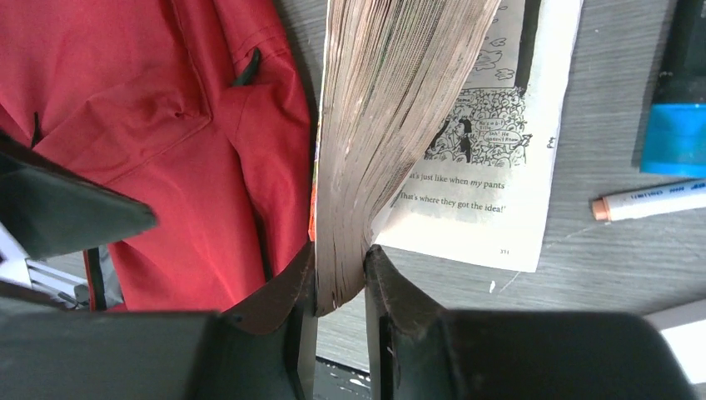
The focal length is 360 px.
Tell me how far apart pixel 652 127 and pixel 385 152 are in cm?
13.8

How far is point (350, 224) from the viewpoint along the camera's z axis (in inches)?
5.16

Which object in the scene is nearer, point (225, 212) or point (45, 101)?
point (225, 212)

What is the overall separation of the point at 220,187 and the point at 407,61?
0.200 m

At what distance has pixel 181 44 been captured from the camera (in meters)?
0.249

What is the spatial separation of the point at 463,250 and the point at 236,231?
16.8cm

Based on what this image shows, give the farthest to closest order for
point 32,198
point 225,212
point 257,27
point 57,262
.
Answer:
point 57,262
point 225,212
point 257,27
point 32,198

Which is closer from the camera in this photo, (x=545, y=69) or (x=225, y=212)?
(x=545, y=69)

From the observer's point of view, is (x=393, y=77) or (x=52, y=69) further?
(x=52, y=69)

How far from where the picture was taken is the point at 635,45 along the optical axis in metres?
0.173

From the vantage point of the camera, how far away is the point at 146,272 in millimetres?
370

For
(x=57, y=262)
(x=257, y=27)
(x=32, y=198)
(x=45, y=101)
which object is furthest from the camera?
(x=57, y=262)

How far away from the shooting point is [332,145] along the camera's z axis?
122 mm

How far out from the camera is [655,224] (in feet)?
0.602

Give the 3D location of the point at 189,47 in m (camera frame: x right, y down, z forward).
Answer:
(-0.112, -0.110, 0.251)

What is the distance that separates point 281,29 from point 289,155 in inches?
3.31

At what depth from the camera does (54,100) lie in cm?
34.2

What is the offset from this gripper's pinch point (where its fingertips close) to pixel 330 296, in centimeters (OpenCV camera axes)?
(-0.3, 1.4, -2.3)

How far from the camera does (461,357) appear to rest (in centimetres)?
4.1

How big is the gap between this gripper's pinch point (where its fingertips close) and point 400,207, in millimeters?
102

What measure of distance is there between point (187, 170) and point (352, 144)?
21.3cm

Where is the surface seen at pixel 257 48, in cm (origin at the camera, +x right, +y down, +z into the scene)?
(-6.1, -10.5, 24.1)

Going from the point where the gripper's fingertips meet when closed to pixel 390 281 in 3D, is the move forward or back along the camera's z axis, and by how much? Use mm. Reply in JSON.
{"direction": "back", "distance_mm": 41}

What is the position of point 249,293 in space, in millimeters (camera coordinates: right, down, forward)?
(-24, 22, 88)

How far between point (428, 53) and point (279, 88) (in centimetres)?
14.9

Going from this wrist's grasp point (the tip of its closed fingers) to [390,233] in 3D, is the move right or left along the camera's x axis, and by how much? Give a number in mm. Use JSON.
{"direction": "right", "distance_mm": 32}

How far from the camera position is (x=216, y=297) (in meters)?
0.342
